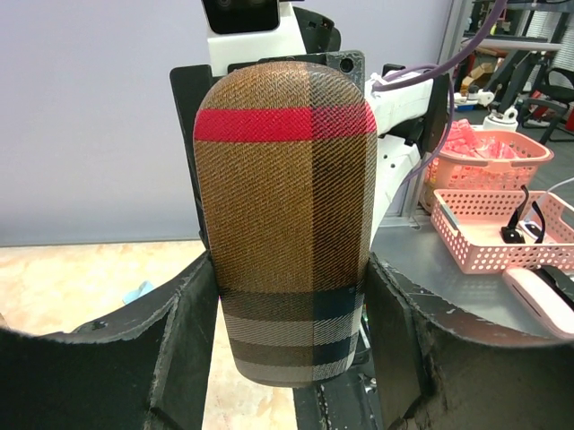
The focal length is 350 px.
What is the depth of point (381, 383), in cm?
10.5
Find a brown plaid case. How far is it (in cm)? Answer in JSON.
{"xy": [285, 132], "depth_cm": 10.2}
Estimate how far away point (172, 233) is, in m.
0.80
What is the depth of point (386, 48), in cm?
65.3
